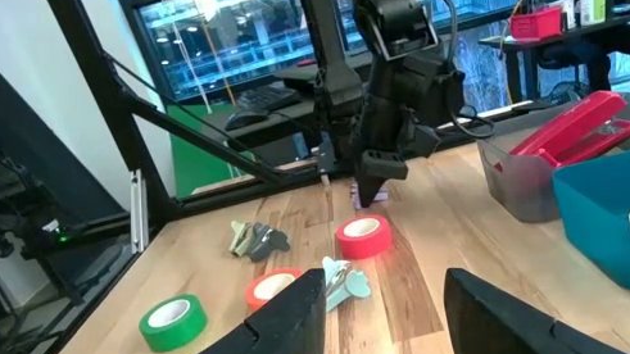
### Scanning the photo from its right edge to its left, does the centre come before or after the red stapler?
After.

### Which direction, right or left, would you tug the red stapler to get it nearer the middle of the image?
Left.

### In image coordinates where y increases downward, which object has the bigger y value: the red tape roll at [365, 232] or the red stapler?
The red tape roll.

